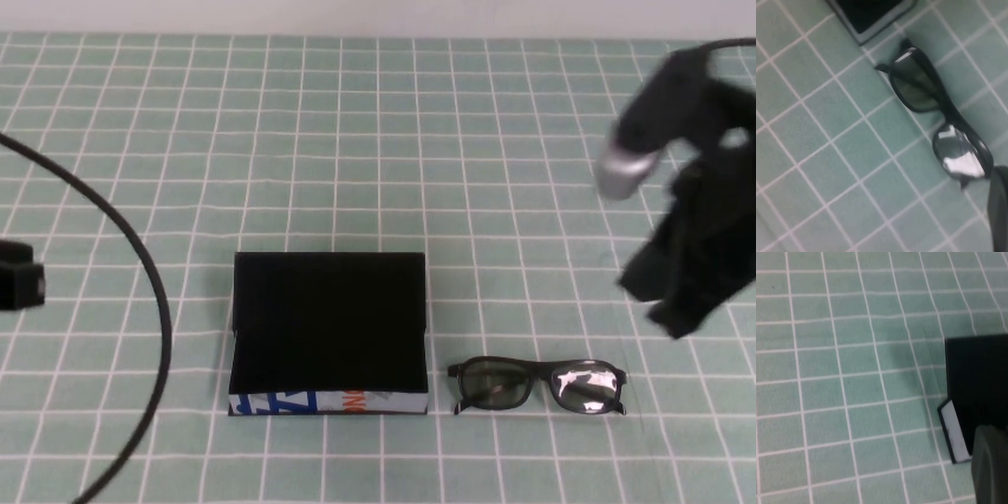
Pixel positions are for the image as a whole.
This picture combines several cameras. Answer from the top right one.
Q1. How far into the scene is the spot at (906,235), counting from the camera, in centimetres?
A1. 31.6 centimetres.

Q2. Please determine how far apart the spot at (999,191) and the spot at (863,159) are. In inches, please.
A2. 8.8 inches.

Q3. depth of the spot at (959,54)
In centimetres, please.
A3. 32.2 centimetres.

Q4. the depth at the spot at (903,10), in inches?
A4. 11.9 inches.

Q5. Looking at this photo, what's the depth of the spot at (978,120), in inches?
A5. 12.6 inches.

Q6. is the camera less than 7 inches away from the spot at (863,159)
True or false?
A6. False.

